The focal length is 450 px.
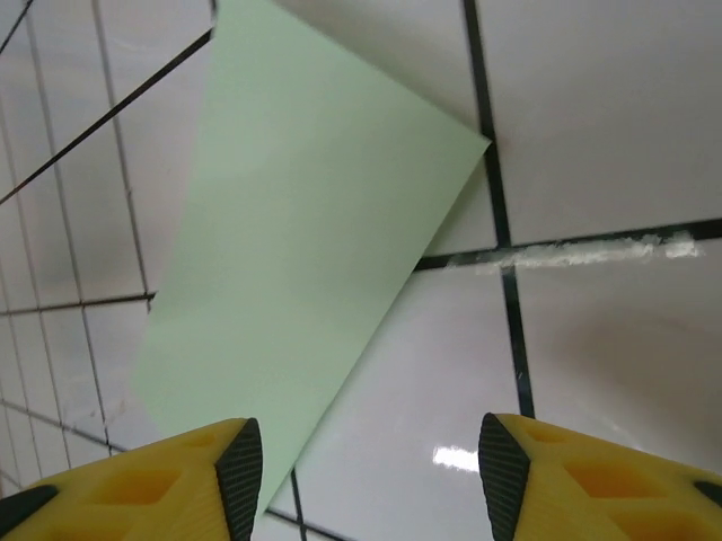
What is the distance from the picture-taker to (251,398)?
19.0 centimetres

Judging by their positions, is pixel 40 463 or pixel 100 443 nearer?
pixel 100 443

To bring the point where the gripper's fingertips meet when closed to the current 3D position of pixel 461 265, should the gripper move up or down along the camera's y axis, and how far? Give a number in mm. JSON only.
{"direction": "up", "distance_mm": 37}

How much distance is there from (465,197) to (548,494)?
0.245 ft

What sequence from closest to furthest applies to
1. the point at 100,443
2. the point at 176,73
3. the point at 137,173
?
the point at 176,73
the point at 137,173
the point at 100,443

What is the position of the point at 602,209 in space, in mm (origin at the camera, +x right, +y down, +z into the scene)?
(53, -14, 97)

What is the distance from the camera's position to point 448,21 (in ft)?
0.37

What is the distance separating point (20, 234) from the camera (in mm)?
373

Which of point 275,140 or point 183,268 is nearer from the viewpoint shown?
point 275,140

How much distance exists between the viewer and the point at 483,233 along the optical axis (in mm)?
115

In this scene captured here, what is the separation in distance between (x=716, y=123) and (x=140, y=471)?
11.9cm

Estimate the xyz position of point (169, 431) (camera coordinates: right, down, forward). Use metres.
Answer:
(-0.105, 0.085, 0.243)

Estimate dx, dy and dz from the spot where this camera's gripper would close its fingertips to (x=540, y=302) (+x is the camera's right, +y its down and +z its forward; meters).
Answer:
(0.042, -0.028, 0.015)

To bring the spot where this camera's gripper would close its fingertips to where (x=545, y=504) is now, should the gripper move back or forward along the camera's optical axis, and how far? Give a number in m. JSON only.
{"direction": "back", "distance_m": 0.030}

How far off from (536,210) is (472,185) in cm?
1.8

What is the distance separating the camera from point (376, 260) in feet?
0.45

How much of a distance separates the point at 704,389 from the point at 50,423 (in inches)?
18.77

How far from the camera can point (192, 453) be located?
0.242 ft

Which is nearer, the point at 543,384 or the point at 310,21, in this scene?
the point at 543,384

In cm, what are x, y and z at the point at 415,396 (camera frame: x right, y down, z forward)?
(1.7, 3.7, 13.6)

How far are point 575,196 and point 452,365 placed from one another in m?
0.06

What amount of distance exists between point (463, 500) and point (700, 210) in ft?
0.32

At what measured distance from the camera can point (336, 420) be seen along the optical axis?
159 mm

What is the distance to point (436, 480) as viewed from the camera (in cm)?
13.5

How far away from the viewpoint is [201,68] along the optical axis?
0.595 feet

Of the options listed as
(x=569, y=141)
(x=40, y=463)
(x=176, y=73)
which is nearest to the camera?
(x=569, y=141)

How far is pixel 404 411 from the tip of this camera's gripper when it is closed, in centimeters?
4.8
